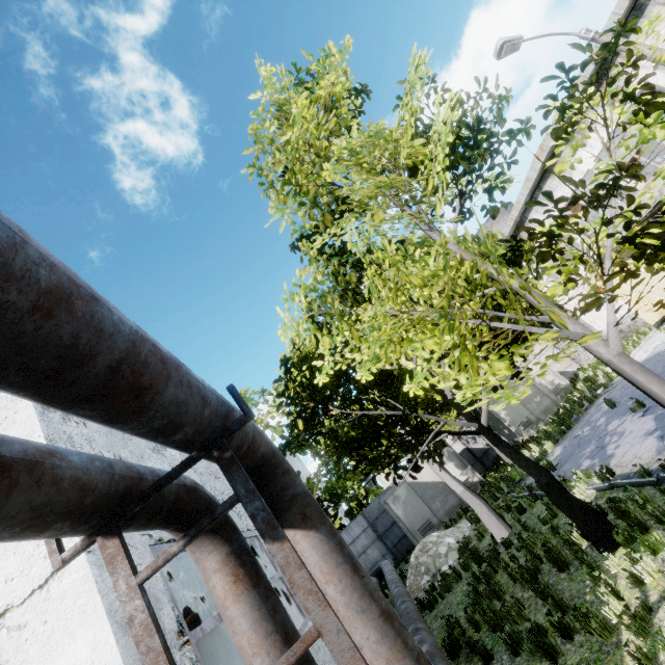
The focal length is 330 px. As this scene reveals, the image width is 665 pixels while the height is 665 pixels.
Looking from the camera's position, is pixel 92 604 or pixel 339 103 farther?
pixel 339 103

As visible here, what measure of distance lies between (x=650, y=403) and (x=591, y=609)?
8.70m

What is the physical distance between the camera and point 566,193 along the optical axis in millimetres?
19266

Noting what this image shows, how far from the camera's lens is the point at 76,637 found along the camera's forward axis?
324cm

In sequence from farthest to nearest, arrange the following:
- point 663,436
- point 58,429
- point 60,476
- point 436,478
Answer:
point 436,478 → point 663,436 → point 58,429 → point 60,476

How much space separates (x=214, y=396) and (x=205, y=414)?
0.23 metres

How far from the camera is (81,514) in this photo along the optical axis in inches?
91.1

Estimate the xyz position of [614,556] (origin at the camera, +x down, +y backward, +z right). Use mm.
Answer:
(4306, -6395, 5425)

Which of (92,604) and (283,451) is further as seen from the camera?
(283,451)

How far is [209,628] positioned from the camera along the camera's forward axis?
4.65 metres

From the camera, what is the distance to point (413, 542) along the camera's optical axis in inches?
795

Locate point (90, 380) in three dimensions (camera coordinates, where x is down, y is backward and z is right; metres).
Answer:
(0.23, -1.56, -1.14)

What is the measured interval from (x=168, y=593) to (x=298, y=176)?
6.22 metres

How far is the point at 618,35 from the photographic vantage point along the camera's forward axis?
274 cm

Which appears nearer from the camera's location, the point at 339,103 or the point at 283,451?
the point at 339,103

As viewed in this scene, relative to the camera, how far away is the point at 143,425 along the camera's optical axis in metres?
2.07

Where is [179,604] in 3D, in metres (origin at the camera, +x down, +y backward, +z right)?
(14.81, -18.12, -8.35)

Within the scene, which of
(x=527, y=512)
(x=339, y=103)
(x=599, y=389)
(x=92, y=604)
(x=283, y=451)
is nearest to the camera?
(x=92, y=604)

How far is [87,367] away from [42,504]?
1.20m

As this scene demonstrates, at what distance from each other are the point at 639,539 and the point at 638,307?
54.8 ft

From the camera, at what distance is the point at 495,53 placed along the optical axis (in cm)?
1011

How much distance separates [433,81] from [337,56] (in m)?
1.51

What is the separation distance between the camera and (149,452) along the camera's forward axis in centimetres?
660
